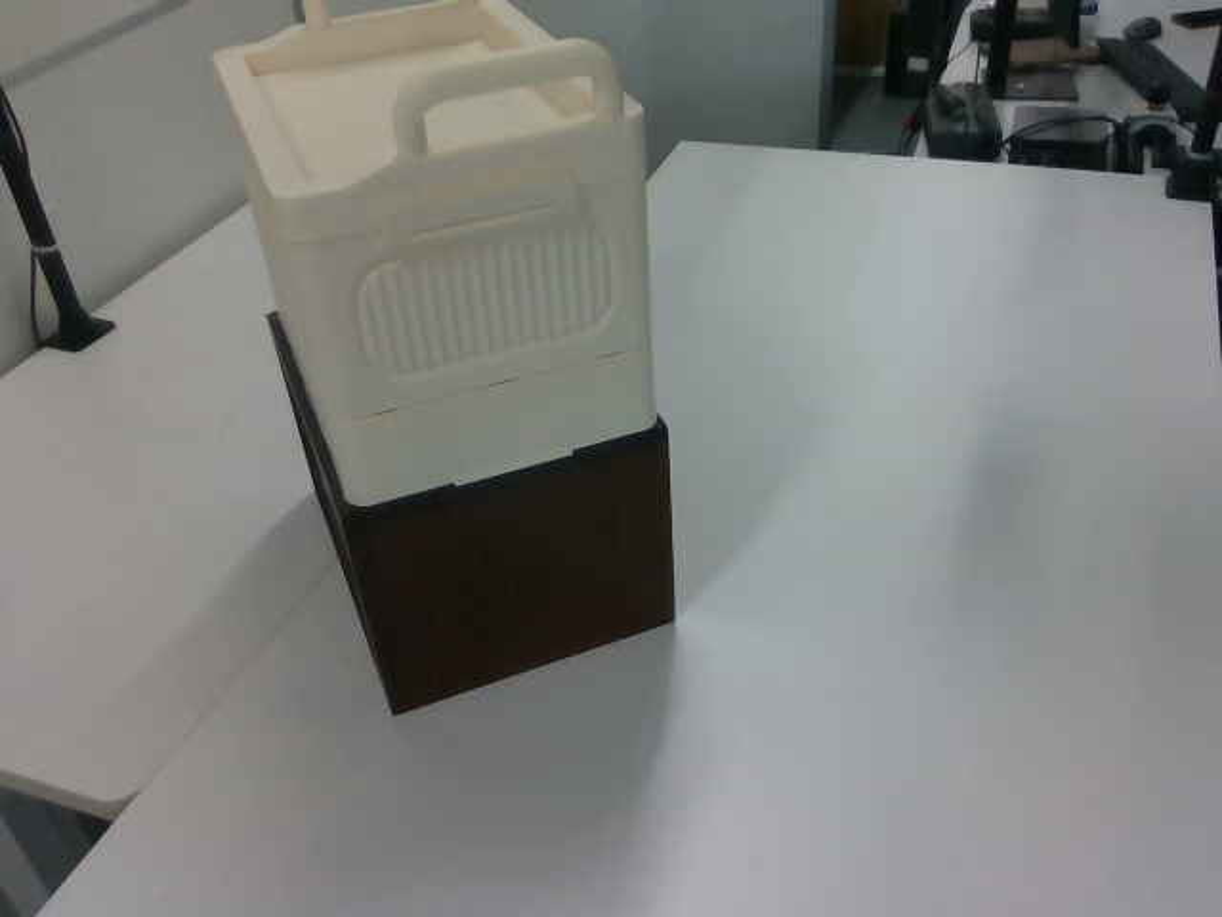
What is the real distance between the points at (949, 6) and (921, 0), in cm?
4.5
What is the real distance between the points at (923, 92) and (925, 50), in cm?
4.7
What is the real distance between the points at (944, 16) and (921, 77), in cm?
5.2
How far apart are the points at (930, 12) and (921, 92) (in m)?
0.072
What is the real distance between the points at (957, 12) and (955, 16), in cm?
0.6
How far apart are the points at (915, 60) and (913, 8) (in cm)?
4.7
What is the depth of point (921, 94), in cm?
102.4
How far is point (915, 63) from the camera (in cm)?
101.1
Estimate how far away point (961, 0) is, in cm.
104.2
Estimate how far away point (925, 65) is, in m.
1.009
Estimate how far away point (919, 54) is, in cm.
99.2
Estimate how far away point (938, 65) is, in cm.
110.0
